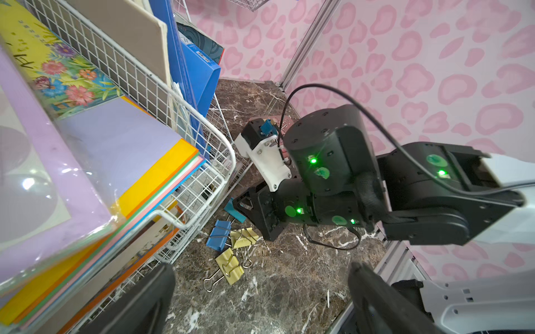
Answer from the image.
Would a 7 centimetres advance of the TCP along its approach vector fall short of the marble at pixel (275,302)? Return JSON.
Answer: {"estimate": true}
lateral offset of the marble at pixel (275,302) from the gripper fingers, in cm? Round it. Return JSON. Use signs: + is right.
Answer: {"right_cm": 3}
